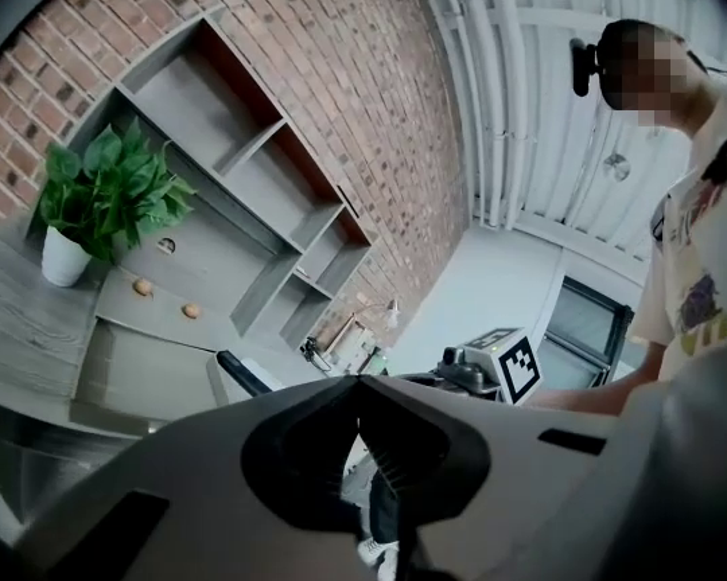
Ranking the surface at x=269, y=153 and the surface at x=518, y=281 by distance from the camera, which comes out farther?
the surface at x=518, y=281
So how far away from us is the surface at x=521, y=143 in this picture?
100.3 cm
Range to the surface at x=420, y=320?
205.0 cm
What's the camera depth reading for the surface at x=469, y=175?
165.2 cm
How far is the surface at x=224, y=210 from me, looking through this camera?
47.0 cm
